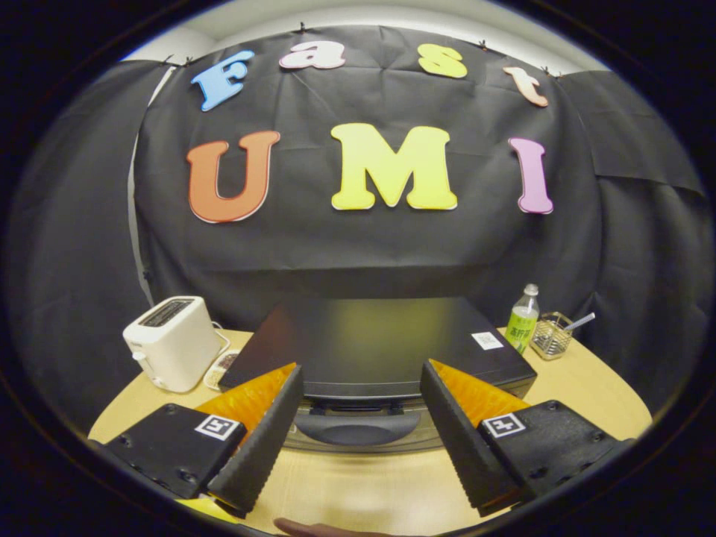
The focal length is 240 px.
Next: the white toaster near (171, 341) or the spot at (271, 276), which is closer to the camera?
Pretty sure it's the white toaster near (171, 341).
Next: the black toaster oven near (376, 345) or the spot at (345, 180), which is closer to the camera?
Pretty sure it's the black toaster oven near (376, 345).
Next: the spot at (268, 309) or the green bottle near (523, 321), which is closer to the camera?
Pretty sure it's the green bottle near (523, 321).
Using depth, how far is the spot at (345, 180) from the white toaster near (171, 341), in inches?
22.0in
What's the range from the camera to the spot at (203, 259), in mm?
Close to 601mm.
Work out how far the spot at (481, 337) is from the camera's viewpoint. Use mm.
I'd estimate 246mm.
